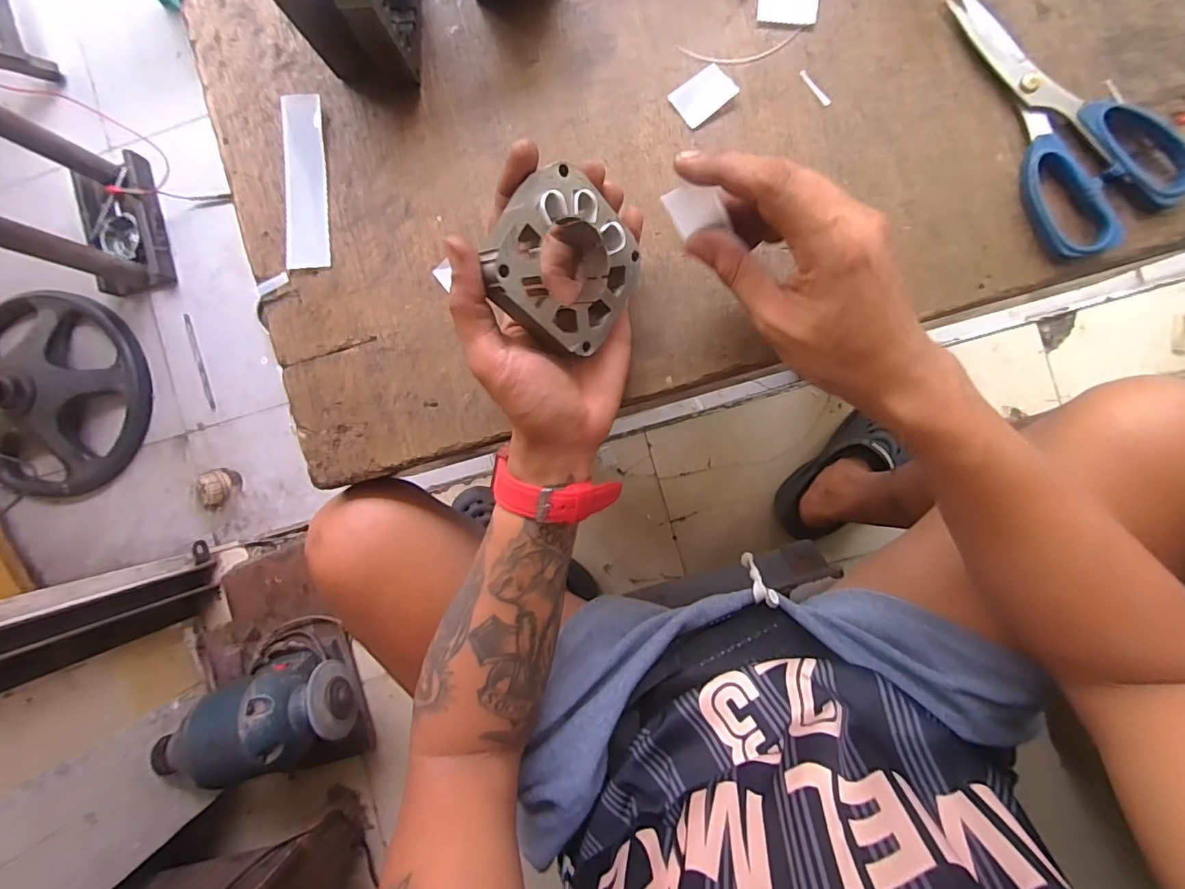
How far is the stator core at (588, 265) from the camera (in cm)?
28.3
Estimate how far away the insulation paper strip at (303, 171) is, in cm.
35.7
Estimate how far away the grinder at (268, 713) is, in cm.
77.6
